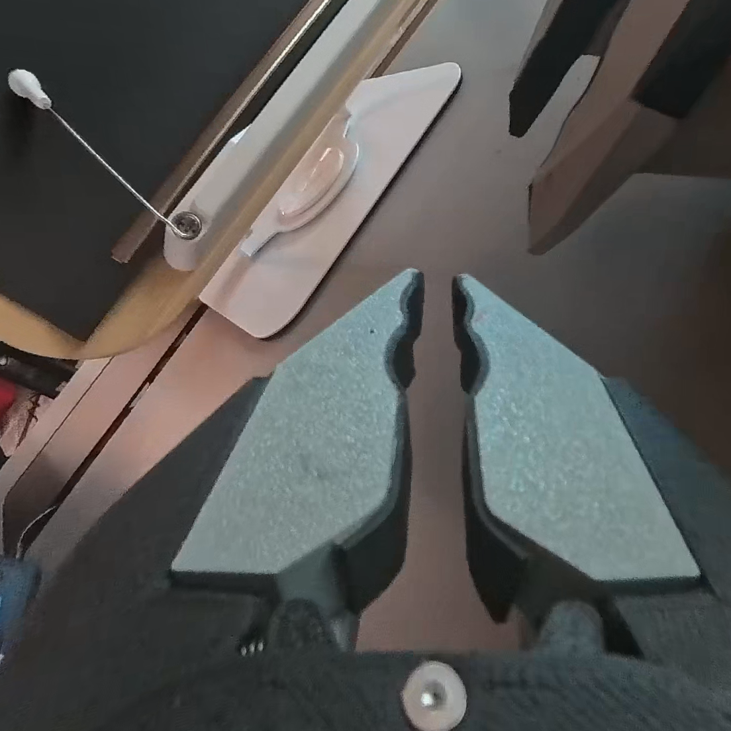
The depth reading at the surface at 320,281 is thirty-three centimetres.
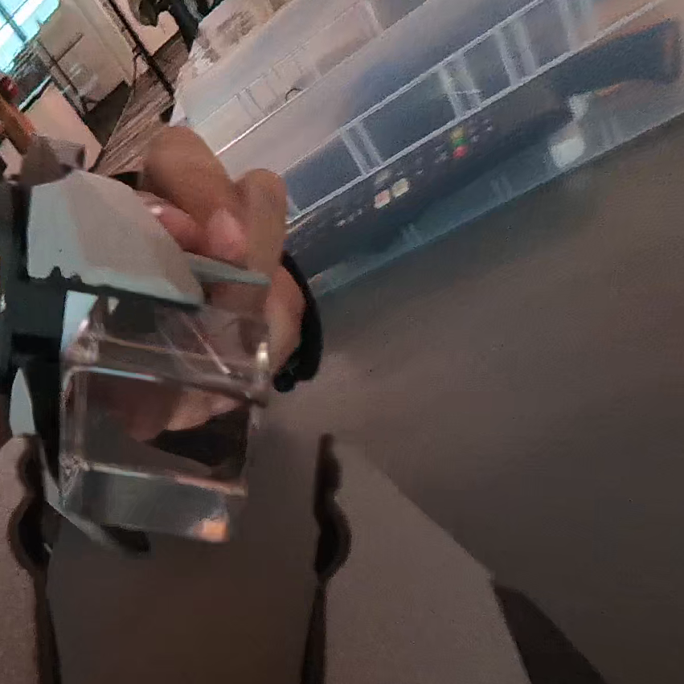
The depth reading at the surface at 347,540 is ten centimetres.
